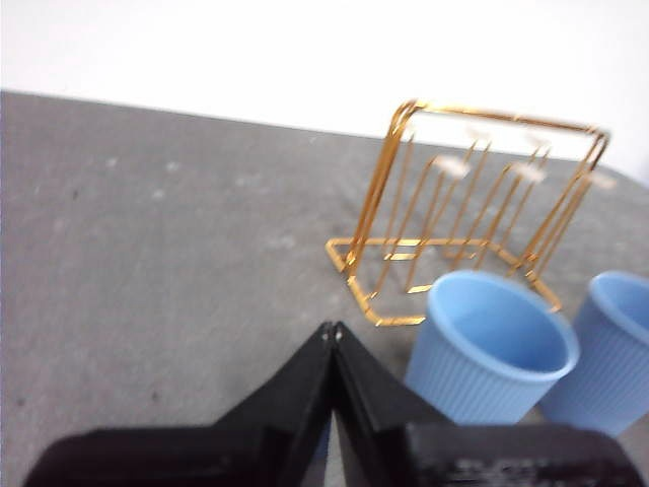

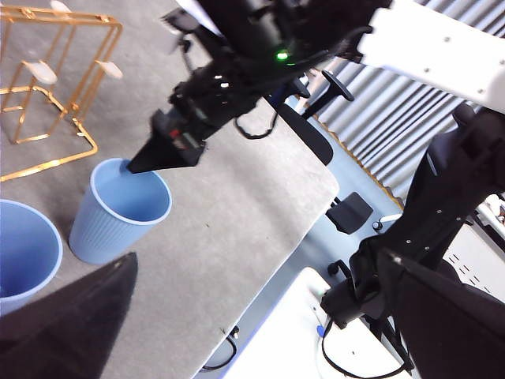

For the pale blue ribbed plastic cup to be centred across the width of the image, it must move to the right.
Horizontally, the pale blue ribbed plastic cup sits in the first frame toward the right.
